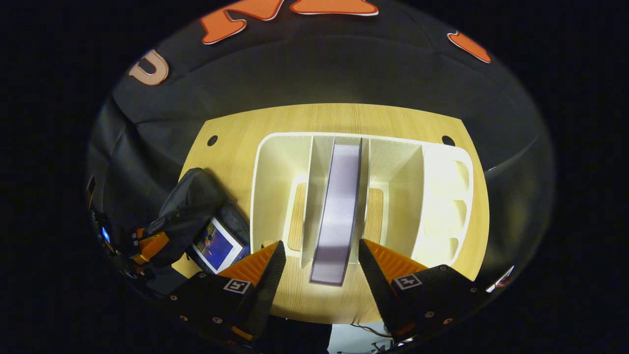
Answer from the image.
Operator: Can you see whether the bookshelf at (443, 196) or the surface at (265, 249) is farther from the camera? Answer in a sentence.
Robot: Seen from the camera, of the bookshelf at (443, 196) and the surface at (265, 249) the further one is the bookshelf at (443, 196).
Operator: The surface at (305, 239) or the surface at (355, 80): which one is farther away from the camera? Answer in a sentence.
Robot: From the camera's viewpoint, the farther of the surface at (305, 239) and the surface at (355, 80) is the surface at (355, 80).
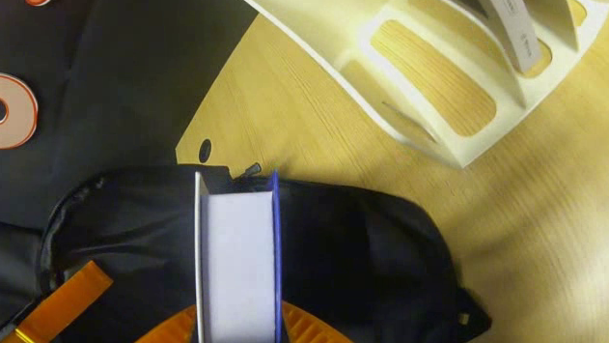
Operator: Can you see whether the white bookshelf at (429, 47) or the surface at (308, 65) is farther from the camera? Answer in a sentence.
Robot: Seen from the camera, of the white bookshelf at (429, 47) and the surface at (308, 65) the further one is the surface at (308, 65).
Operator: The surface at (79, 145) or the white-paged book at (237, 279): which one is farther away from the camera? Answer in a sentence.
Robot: From the camera's viewpoint, the farther of the surface at (79, 145) and the white-paged book at (237, 279) is the surface at (79, 145).
